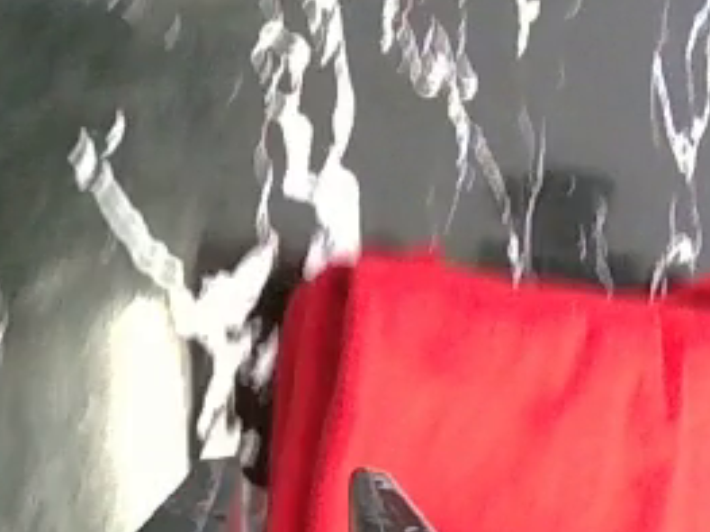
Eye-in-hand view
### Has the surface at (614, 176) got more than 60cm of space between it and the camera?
nope

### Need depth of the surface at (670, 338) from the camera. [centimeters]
28cm

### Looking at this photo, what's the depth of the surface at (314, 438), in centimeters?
22cm

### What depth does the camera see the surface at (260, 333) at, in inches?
9in

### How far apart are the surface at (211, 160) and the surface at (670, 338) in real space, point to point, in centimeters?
14cm

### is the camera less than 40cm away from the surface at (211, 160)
yep

